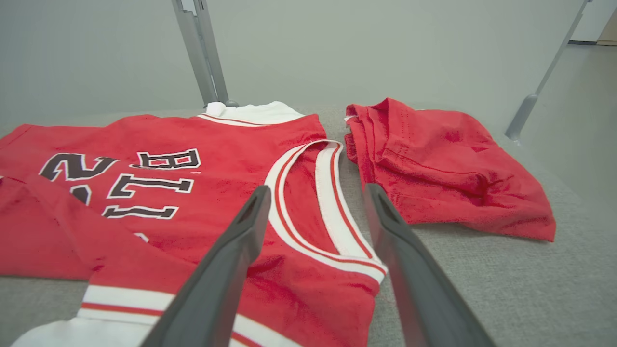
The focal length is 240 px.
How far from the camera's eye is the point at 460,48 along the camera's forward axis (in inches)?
25.19

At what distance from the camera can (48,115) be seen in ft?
2.223

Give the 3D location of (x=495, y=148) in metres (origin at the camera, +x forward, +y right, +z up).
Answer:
(0.232, 0.187, 0.024)

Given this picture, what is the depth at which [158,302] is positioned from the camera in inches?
5.23

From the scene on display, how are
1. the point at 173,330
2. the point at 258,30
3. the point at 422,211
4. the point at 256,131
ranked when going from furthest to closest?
the point at 258,30, the point at 256,131, the point at 422,211, the point at 173,330

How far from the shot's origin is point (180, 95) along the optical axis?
673 mm

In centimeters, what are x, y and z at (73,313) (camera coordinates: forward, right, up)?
(13.9, -14.6, -8.8)

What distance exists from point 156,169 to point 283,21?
0.525 m

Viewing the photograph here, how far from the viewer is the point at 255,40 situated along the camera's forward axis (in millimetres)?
603

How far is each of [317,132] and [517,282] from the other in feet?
0.714

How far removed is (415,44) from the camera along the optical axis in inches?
24.66

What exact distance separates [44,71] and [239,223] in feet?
2.999

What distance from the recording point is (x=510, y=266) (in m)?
0.168

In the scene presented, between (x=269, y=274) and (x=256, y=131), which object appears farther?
(x=256, y=131)

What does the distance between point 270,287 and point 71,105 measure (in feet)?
2.920

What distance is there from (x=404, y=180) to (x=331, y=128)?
0.479 feet

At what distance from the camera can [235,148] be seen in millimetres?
254

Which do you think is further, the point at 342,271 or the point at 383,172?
the point at 383,172

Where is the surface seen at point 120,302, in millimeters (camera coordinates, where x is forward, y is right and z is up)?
(132, -108, -75)

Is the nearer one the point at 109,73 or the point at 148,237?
the point at 148,237

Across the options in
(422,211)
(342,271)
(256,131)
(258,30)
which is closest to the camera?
(342,271)

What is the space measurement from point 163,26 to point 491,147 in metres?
0.710

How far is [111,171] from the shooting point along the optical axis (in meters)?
0.204
